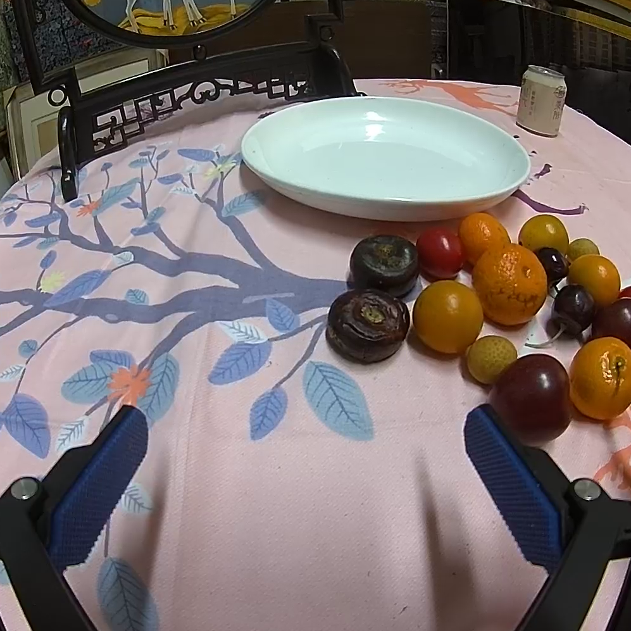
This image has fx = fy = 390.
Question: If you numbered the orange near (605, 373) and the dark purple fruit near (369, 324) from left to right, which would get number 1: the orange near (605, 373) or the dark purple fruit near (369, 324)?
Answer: The dark purple fruit.

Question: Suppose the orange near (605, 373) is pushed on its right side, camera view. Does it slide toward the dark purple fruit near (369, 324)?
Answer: Yes.

